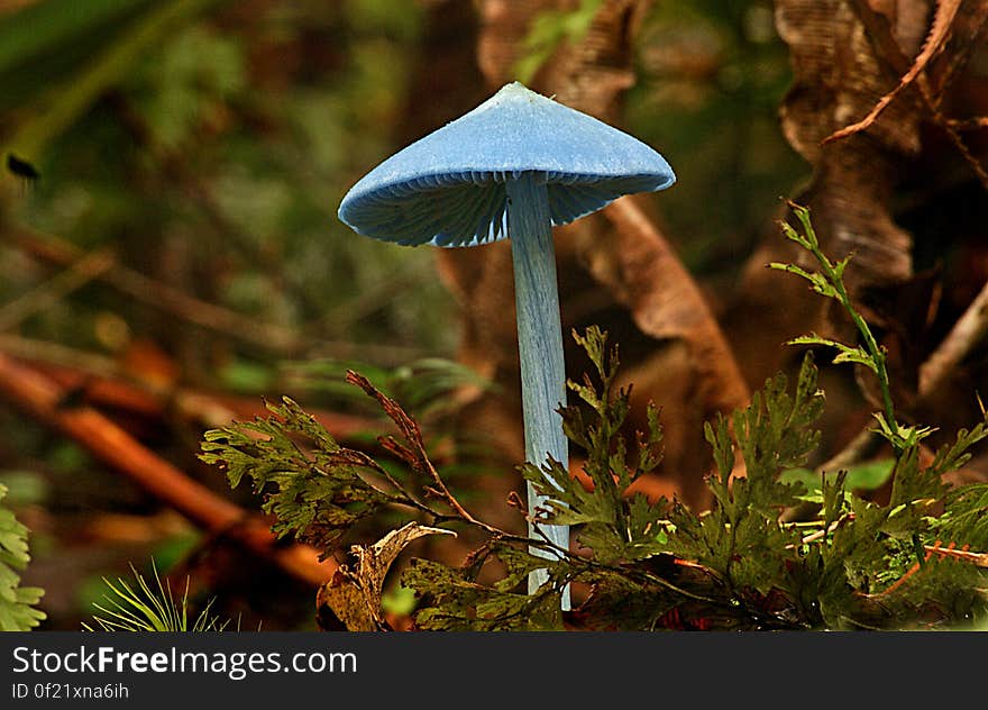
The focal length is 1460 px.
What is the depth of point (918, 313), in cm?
22.3
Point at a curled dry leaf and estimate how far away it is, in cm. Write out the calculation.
Location: (365, 582)
Edges: (325, 629), (417, 522)
Size in pixels = √((417 − 325)² + (629 − 522)²) = 141 px
True size ≈ 1.6 cm
Distance = focal length × true size / size in pixels = 1460 × 1.6 / 141 = 16.6 cm
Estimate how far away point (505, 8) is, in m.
0.259
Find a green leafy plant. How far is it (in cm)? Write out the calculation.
Location: (149, 608)
Edges: (94, 603), (229, 620)
Size in pixels = √((229 − 94)² + (620 − 603)²) = 136 px
True size ≈ 1.7 cm
Distance = focal length × true size / size in pixels = 1460 × 1.7 / 136 = 18.2 cm
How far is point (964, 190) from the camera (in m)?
0.239
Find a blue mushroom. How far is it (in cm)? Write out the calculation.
Location: (519, 203)
Edges: (492, 100), (568, 603)
Size in pixels = √((568 − 492)² + (603 − 100)²) = 509 px
True size ≈ 6.1 cm
Distance = focal length × true size / size in pixels = 1460 × 6.1 / 509 = 17.5 cm
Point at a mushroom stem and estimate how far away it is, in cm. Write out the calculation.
Location: (539, 344)
Edges: (529, 172), (566, 610)
Size in pixels = √((566 − 529)² + (610 − 172)²) = 440 px
True size ≈ 5.3 cm
Distance = focal length × true size / size in pixels = 1460 × 5.3 / 440 = 17.6 cm
